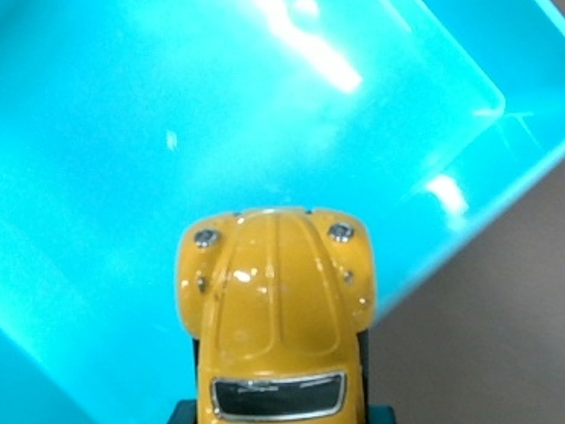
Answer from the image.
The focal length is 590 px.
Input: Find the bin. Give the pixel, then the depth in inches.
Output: <11, 136>, 13.5 inches
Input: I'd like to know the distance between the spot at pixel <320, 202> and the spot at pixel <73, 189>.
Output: Approximately 5.5 inches.
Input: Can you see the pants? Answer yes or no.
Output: no
